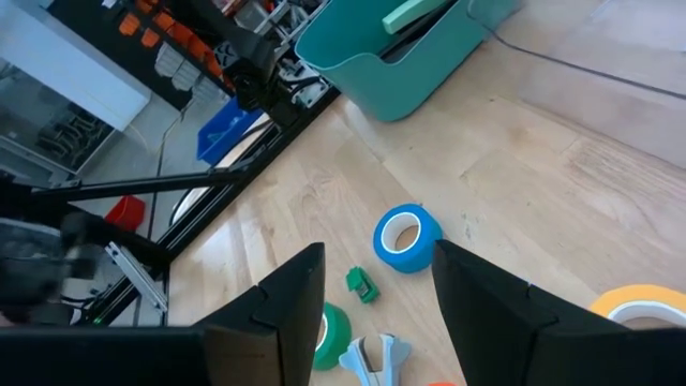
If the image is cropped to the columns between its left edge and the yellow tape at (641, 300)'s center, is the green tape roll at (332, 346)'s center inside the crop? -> yes
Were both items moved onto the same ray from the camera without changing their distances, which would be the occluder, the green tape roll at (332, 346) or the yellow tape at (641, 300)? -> the yellow tape
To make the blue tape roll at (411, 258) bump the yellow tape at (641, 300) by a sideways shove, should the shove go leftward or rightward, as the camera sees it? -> rightward
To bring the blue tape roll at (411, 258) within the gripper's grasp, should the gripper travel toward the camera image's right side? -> yes
